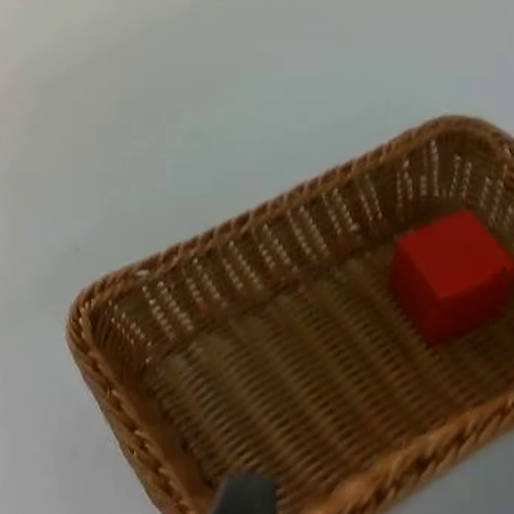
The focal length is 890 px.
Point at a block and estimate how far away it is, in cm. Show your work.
Pixel: (452, 276)
Endpoints: (398, 301), (504, 248)
Apparent size = sqrt((504 - 398)**2 + (301 - 248)**2) = 119 px
Physical size ~ 7.0 cm
Distance from the camera = focal length * physical size / apparent size = 890 * 7.0 / 119 = 52.4 cm
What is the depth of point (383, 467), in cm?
45.0
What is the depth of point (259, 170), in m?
0.635
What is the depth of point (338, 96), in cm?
67.7
